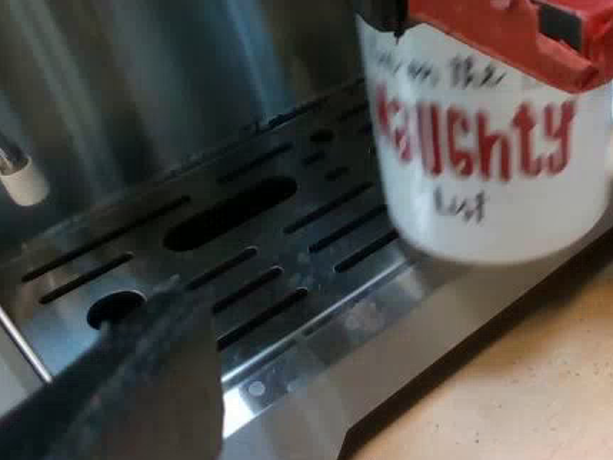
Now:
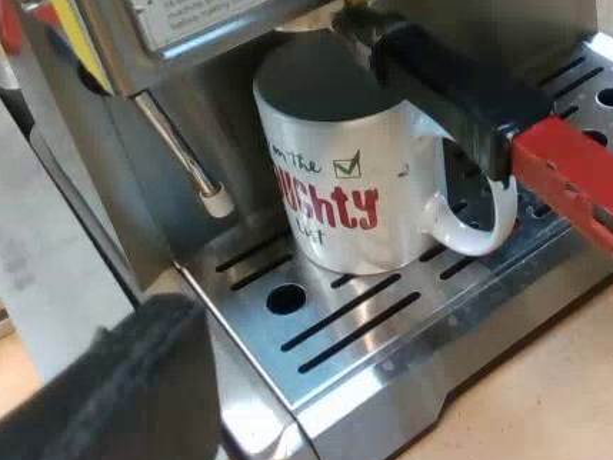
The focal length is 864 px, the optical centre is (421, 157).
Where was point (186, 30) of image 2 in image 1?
out of view
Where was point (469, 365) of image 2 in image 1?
[378, 387]
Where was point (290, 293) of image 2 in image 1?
[120, 303]
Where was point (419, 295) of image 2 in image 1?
[305, 293]
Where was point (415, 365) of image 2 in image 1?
[297, 387]
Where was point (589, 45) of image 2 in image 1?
hidden
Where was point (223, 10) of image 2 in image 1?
out of view
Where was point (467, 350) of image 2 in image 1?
[374, 365]
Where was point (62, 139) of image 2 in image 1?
out of view
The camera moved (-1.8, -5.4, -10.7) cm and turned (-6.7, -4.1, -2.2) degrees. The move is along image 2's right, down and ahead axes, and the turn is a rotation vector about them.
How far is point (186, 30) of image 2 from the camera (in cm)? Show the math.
In image 1: out of view, so can't triangulate
Estimated depth ≈ 24.8 cm
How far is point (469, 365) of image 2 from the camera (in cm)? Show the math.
In image 1: (378, 387)
Lens distortion: small
Corrected for the turn = (378, 387) rotated by (6.7, 4.1, 2.2) degrees = (434, 281)
Parallax in y = 281 − 365 = -84 px
Pixels from centre = 281 − 157 = 124 px
Depth = (focal length × move down − pixels from centre × move ahead) ÷ parallax = (864 × (-5.4) − 124 × (-10.7)) ÷ (-84) = (-4665.6 − (-1326.8)) ÷ (-84) = -3338.8 ÷ (-84) = 39.7 cm
